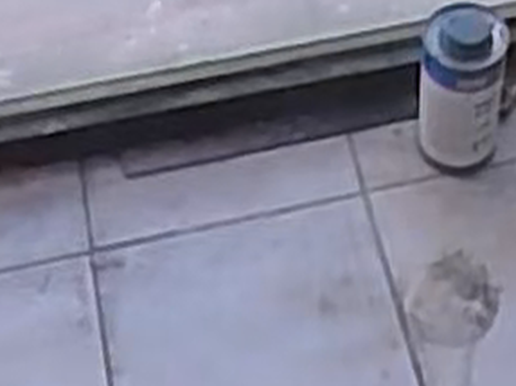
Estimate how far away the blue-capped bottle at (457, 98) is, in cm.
145.6
